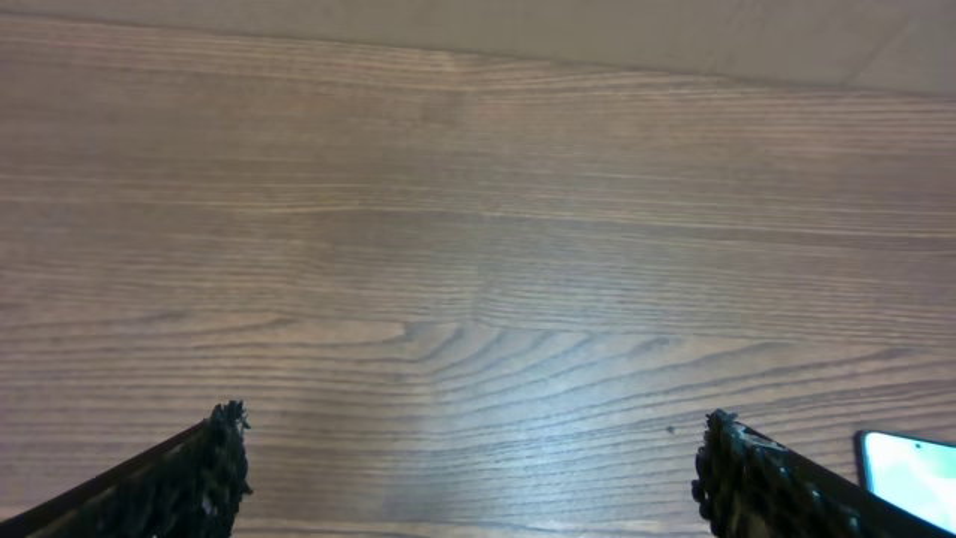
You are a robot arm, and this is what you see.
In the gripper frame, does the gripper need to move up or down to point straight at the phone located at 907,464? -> down
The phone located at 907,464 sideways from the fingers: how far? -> right: 28.4 centimeters
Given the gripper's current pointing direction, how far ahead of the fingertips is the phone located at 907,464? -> 15.9 centimeters
